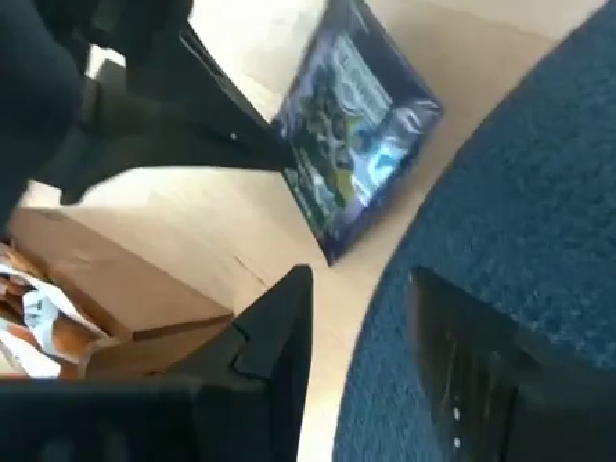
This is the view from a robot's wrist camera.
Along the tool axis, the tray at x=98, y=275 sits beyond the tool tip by 93 mm.
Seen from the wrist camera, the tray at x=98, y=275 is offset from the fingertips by 116 mm left.
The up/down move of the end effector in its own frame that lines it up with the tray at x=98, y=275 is 48 mm down.
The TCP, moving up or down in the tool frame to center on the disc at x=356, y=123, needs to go 30 mm up.
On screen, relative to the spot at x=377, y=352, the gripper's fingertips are higher.
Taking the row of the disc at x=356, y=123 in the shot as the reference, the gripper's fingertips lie below it.
